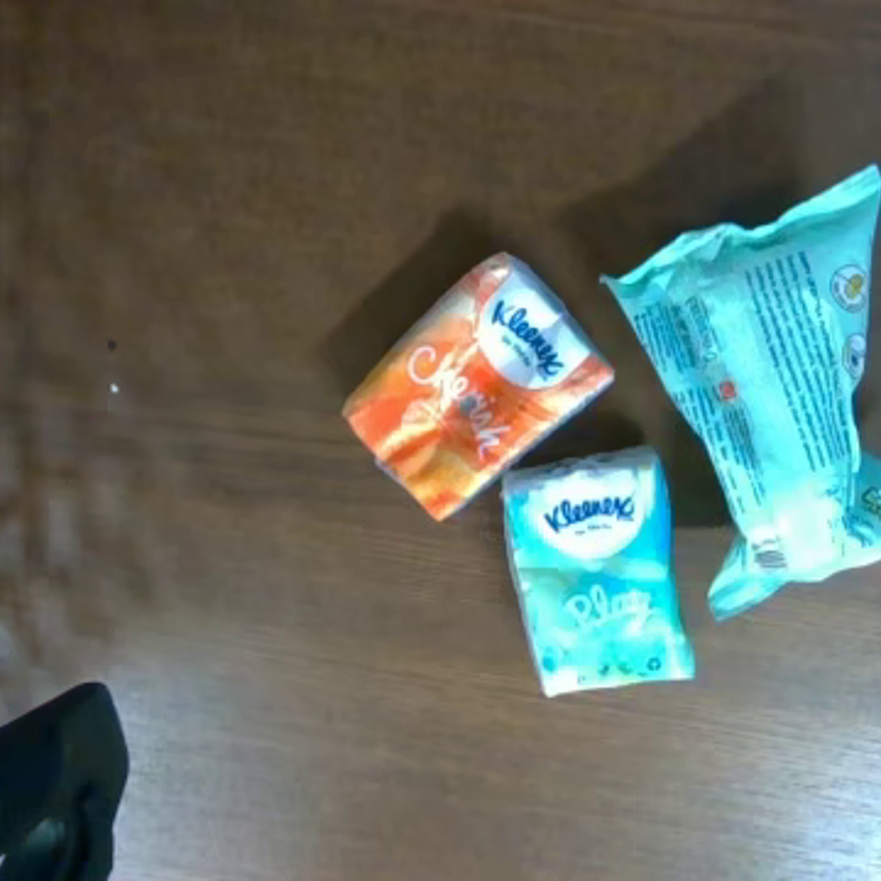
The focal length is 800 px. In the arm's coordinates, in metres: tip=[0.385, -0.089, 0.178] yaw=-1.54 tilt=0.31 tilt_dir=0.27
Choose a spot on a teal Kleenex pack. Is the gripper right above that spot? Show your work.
Teal Kleenex pack: at (586, 505)
Going straight down, the gripper lands at: (557, 469)
Error right in the picture ≈ 0.010 m
Error up in the picture ≈ -0.010 m
Picture right, in the arm's axes = (cos(yaw), sin(yaw)) = (cos(-1.54), sin(-1.54)) = (0.031, -1.000)
Picture up, in the arm's axes = (-sin(yaw), cos(yaw)) = (1.000, 0.031)
Move = error right × picture right + error up × picture up = 0.010 × (0.031, -1.000) + (-0.010) × (1.000, 0.031) = (-0.010, -0.010) m
Goal = tip + move = (0.385, -0.089) + (-0.010, -0.010) = (0.375, -0.099) m
Length of the move = √((-0.010)² + (-0.010)²) = 0.014 m
Lined up (within 0.02 m)? 0.014 < 0.02, so yes
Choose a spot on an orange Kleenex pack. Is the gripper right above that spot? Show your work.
Orange Kleenex pack: at (495, 368)
Going straight down, the gripper lands at: (557, 469)
Error right in the picture ≈ -0.019 m
Error up in the picture ≈ 0.033 m
Picture right, in the arm's axes = (cos(yaw), sin(yaw)) = (cos(-1.54), sin(-1.54)) = (0.031, -1.000)
Picture up, in the arm's axes = (-sin(yaw), cos(yaw)) = (1.000, 0.031)
Move = error right × picture right + error up × picture up = -0.019 × (0.031, -1.000) + 0.033 × (1.000, 0.031) = (0.032, 0.020) m
Goal = tip + move = (0.385, -0.089) + (0.032, 0.020) = (0.417, -0.069) m
Length of the move = √(0.032² + 0.020²) = 0.038 m
Lined up (within 0.02 m)? 0.038 ≥ 0.02, so no
